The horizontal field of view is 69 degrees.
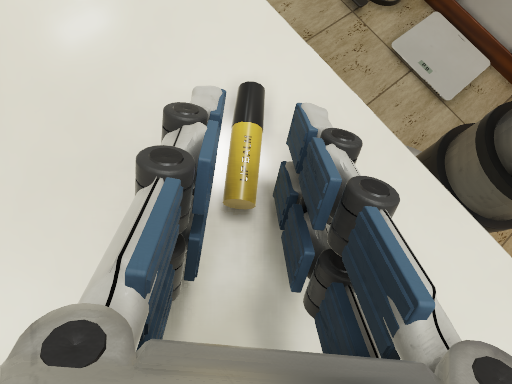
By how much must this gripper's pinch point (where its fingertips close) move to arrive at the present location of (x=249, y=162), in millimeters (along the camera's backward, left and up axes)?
(-28, 2, 5)

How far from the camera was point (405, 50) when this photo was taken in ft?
4.51

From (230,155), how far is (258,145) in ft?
0.05

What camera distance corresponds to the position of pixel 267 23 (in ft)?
0.74

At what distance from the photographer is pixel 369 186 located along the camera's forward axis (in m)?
0.10

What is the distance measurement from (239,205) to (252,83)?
0.06 meters

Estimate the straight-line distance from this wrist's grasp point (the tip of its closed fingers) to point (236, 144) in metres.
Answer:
0.04

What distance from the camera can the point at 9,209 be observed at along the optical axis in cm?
16.6

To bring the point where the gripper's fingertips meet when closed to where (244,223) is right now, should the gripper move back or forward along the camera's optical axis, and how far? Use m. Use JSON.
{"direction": "forward", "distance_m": 0.034}

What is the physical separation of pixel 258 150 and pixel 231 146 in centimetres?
1.3

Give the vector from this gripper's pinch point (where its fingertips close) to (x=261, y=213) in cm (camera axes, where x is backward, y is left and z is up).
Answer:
(-3.7, -0.4, -2.0)

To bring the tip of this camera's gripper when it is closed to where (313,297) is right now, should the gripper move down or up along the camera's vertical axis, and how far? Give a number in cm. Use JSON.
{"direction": "down", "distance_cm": 4.3}

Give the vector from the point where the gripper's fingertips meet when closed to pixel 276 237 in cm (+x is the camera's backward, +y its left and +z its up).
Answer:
(-3.5, -1.1, -3.2)

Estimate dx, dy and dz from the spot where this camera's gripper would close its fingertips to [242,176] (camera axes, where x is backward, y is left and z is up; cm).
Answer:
(-2.5, 0.5, -0.2)

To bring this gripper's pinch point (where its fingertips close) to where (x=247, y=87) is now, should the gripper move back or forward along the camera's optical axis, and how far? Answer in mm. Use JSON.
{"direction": "forward", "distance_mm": 42}

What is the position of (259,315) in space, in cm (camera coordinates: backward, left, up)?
(-17.0, -0.2, -5.7)

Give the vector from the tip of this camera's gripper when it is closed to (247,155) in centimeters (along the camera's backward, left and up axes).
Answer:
(-2.8, 0.3, 0.8)

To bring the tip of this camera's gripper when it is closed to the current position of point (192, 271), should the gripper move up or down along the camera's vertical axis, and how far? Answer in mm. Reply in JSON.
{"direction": "down", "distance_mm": 35}

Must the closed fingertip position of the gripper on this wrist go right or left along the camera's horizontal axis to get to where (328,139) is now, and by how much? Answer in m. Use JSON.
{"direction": "right", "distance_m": 0.026}

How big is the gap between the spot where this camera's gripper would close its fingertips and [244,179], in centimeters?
2.5
